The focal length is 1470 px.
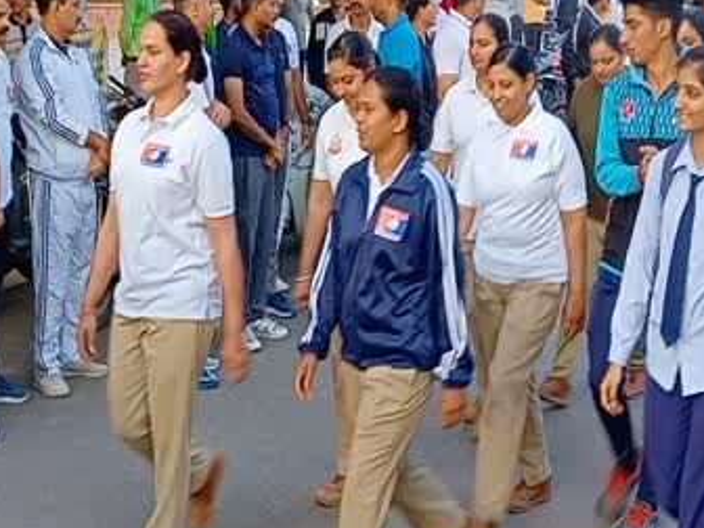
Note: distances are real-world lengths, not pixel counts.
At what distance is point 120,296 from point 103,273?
17 centimetres

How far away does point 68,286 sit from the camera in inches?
284

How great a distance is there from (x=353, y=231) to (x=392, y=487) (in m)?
0.78

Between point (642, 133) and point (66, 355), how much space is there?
3.21 metres

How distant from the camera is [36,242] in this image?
7.09m

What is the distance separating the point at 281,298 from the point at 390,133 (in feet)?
14.8

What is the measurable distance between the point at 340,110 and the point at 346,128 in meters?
0.12

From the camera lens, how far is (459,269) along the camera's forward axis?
181 inches

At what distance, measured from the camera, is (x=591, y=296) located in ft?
19.4

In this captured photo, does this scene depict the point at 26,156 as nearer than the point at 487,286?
No

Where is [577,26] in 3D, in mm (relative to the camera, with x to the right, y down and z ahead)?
(2170, -2300, 14342)

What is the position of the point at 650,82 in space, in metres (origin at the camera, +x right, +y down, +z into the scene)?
(1.10, -0.67, 5.52)

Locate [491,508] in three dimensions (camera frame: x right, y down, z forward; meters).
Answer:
(0.49, 0.87, 5.28)

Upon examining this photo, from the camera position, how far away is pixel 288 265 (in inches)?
395

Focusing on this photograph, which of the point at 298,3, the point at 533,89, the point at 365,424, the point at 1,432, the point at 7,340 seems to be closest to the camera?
the point at 365,424

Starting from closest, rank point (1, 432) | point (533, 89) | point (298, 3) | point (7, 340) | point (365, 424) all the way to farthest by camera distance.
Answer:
point (365, 424) → point (533, 89) → point (1, 432) → point (7, 340) → point (298, 3)

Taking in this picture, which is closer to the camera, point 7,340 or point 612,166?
point 612,166

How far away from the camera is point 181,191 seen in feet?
15.6

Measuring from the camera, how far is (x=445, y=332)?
4.44 meters

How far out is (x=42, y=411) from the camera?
683 cm

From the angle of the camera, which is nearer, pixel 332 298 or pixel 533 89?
pixel 332 298

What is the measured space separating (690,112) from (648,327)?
2.14 ft

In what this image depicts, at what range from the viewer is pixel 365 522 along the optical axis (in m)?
4.39
